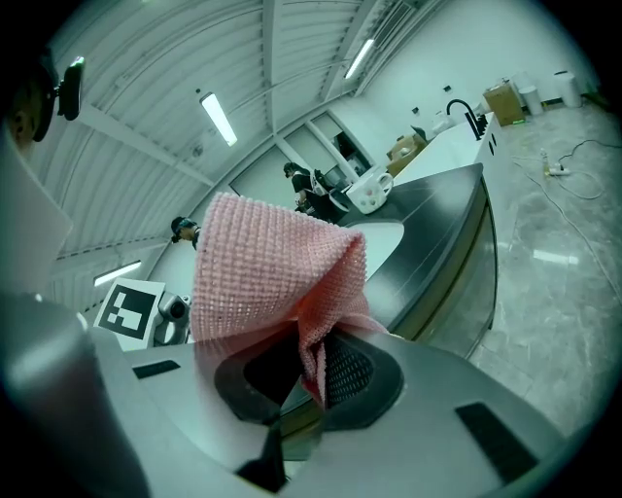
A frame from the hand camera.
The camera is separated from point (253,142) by 2.8m.
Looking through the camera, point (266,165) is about 3.2m away.
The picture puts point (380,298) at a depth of 0.2m.
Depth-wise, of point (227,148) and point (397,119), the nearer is point (227,148).
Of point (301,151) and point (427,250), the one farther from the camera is point (301,151).
